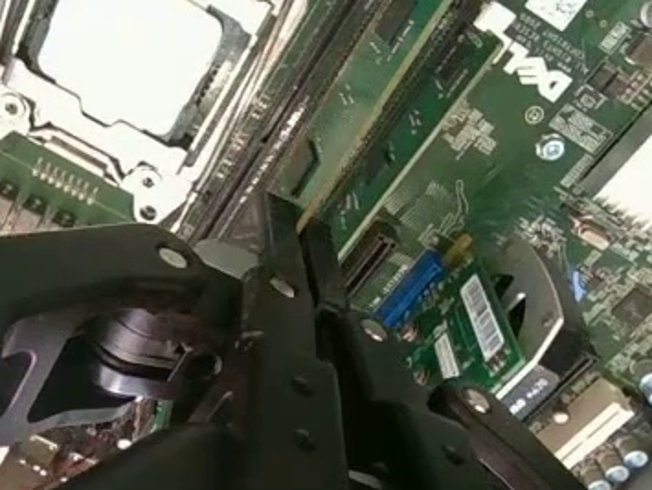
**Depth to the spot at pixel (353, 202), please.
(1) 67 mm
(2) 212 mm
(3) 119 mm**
(2) 212 mm

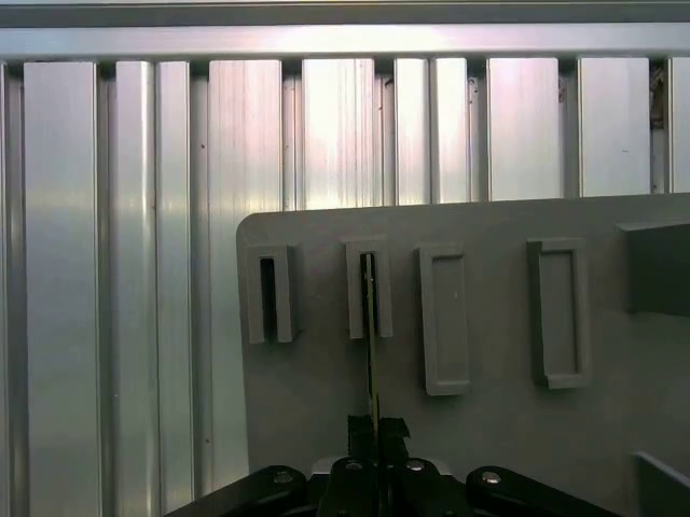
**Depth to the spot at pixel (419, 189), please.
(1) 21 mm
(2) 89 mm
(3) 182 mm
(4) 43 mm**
(3) 182 mm

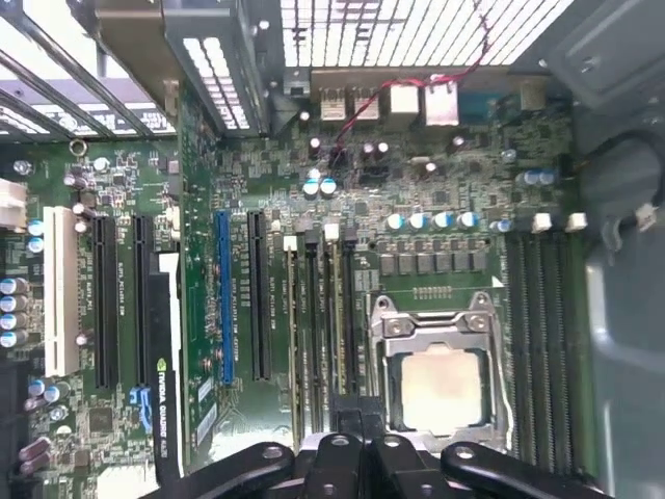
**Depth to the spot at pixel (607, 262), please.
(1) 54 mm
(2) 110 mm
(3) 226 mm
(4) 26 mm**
(3) 226 mm

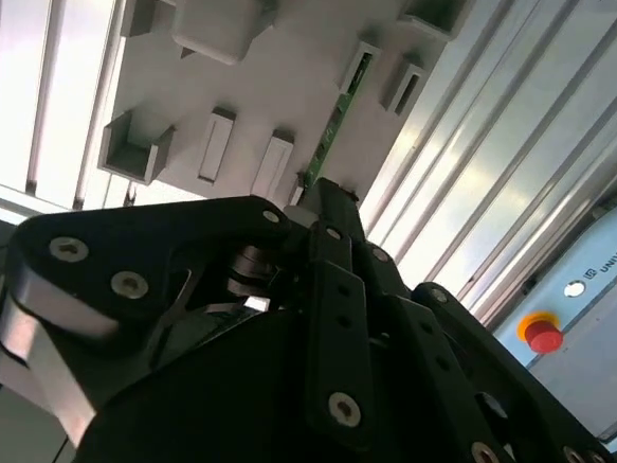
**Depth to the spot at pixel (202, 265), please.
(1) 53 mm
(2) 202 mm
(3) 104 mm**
(3) 104 mm

